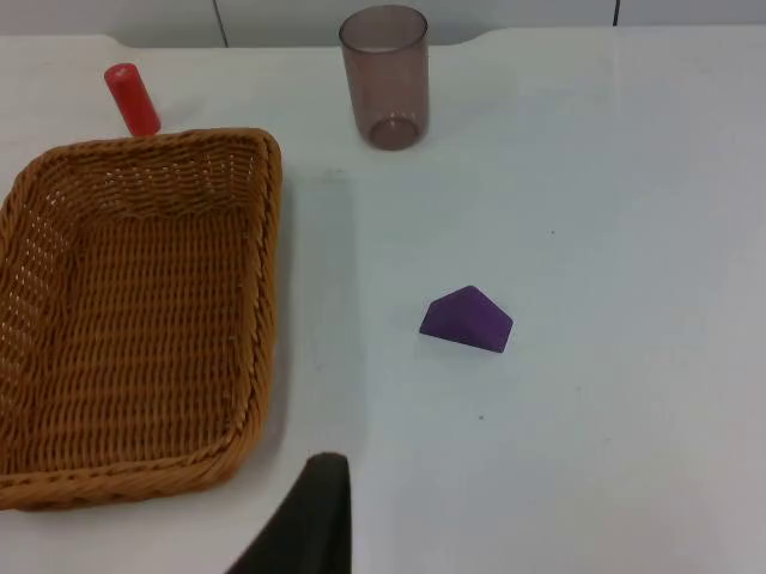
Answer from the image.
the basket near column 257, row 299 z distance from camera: 44.8 centimetres
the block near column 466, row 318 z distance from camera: 46.1 centimetres
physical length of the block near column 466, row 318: 5.6 centimetres
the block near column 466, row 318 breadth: 3.9 centimetres
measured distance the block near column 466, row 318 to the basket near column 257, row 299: 13.1 centimetres
